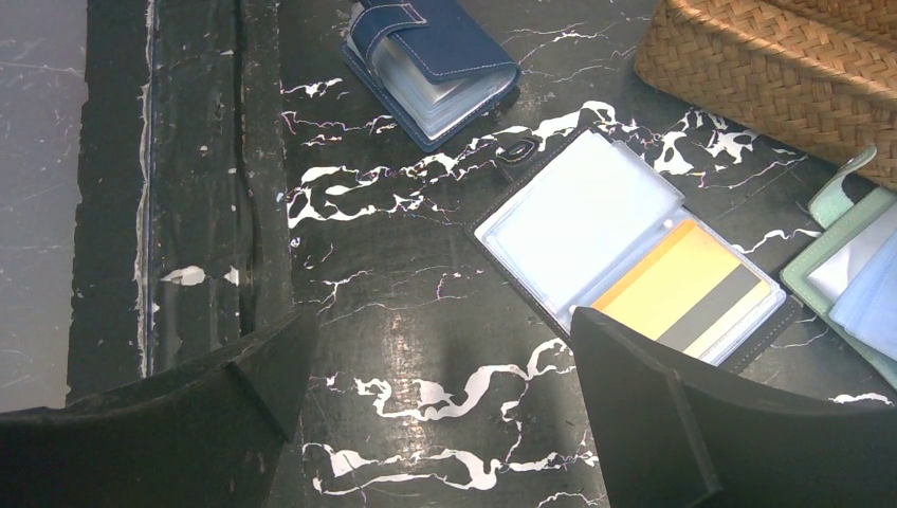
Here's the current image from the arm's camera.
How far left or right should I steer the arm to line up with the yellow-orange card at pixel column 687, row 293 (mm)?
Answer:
128 mm to the right
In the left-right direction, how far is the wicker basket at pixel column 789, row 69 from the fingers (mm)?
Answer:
164 mm to the right
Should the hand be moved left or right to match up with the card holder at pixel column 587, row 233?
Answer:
Right
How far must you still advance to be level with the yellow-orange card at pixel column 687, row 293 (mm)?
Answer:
57 mm
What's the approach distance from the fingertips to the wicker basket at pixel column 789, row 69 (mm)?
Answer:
122 mm
